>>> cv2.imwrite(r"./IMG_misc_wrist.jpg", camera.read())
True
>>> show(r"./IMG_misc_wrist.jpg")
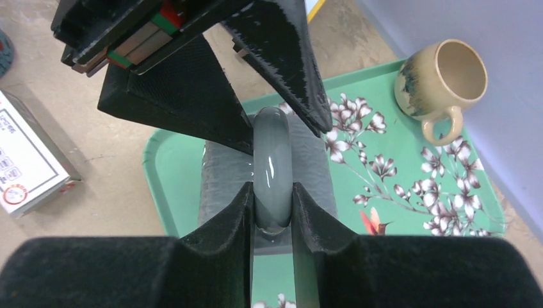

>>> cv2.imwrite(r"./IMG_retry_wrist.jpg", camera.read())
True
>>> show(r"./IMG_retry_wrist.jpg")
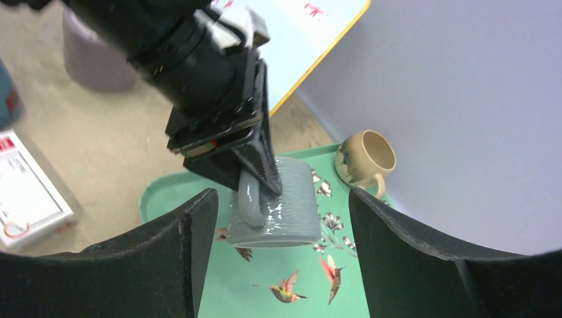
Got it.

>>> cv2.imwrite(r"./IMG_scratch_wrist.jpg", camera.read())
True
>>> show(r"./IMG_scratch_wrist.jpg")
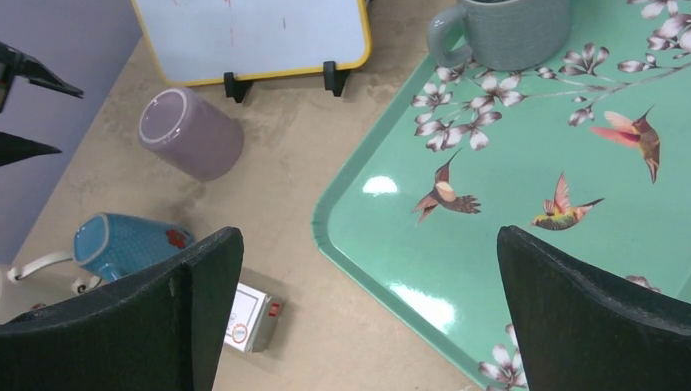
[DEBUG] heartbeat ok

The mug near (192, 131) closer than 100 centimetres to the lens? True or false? True
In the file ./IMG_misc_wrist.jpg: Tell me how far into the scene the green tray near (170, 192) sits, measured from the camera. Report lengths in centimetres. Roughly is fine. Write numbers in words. Thirty-one centimetres
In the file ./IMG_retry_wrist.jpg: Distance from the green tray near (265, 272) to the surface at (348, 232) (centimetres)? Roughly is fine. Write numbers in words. Eighteen centimetres
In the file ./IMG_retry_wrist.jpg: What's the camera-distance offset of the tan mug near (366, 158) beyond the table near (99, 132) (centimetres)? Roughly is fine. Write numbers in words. Twelve centimetres
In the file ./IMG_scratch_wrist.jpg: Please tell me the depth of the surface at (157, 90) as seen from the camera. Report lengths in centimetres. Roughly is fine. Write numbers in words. Sixty-seven centimetres
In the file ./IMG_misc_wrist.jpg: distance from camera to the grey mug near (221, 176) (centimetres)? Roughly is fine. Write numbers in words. Seventeen centimetres
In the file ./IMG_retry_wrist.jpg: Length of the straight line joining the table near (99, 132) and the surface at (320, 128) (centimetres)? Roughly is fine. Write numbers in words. Forty centimetres
